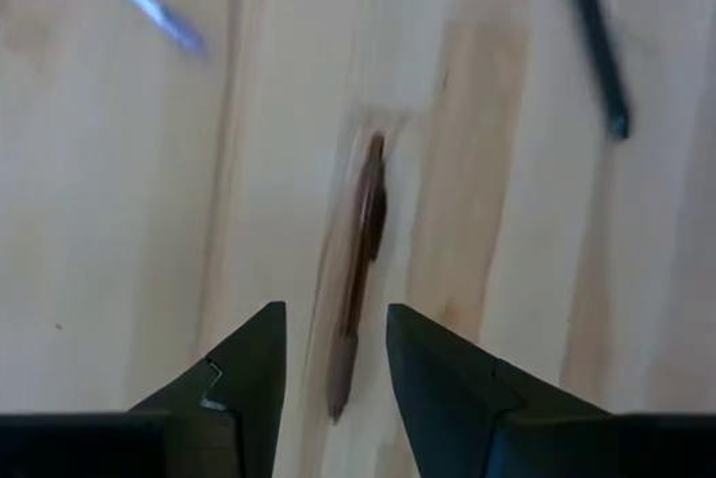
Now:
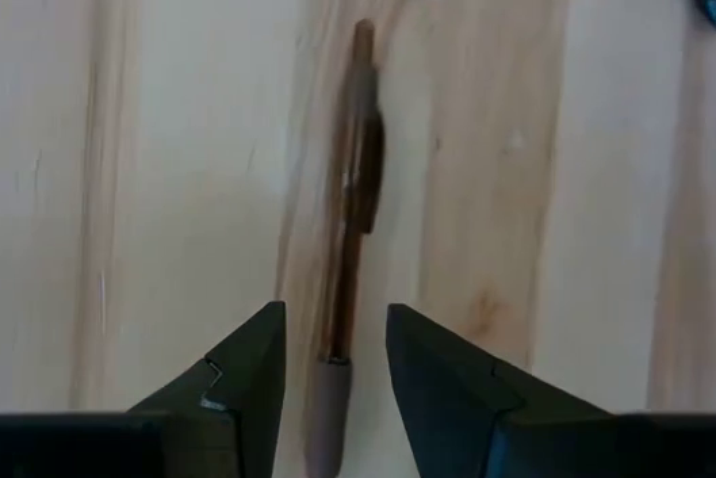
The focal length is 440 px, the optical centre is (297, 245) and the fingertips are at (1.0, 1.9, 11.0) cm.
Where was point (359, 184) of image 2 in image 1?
[369, 231]
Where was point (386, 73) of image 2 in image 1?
[391, 163]
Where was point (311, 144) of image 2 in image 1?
[341, 204]
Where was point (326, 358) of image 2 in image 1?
[343, 333]
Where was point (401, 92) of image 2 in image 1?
[400, 174]
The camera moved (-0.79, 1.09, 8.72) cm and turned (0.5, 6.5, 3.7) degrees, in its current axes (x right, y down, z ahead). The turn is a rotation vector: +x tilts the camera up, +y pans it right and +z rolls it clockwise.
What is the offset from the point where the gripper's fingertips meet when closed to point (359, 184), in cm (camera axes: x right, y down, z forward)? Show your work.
Same point in image 1: (369, 231)
Lens distortion: small
Without the rotation = (369, 231) rotated by (-0.5, -6.5, -3.7) degrees = (318, 232)
Shift in y = 232 - 184 = 48 px
Pixels from centre = 232 - 245 = -13 px
Depth = (focal length · move down - pixels from centre · move ahead) / shift = (440 · 1.09 - (-13) · 8.72) / 48 = (479.6 - (-113.36)) / 48 = 592.96 / 48 = 12.4 cm
Right of the camera = (x - centre x) · depth / focal length = (359 - 297) · 12.4 / 440 = 1.7 cm
Down from the camera = (y - centre y) · depth / focal length = (184 - 245) · 12.4 / 440 = -1.7 cm
Offset = (right, down, depth) - fingertips = (1.7, -1.7, 12.4) - (1.0, 1.9, 11.0) = (0.7, -3.6, 1.4) cm
Between the fingers? no
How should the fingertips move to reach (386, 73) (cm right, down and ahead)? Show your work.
Same point in image 1: (391, 163)
Lens distortion: small
Without the rotation = (391, 163) rotated by (-0.5, -6.5, -3.7) degrees = (335, 164)
Shift in y = 164 - 73 = 91 px
Pixels from centre = 164 - 245 = -81 px
Depth = (focal length · move down - pixels from centre · move ahead) / shift = (440 · 1.09 - (-81) · 8.72) / 91 = (479.6 - (-706.32)) / 91 = 1185.92 / 91 = 13.0 cm
Right of the camera = (x - centre x) · depth / focal length = (386 - 297) · 13.0 / 440 = 2.6 cm
Down from the camera = (y - centre y) · depth / focal length = (73 - 245) · 13.0 / 440 = -5.1 cm
Offset = (right, down, depth) - fingertips = (2.6, -5.1, 13.0) - (1.0, 1.9, 11.0) = (1.6, -7.0, 2.0) cm
Between the fingers? no
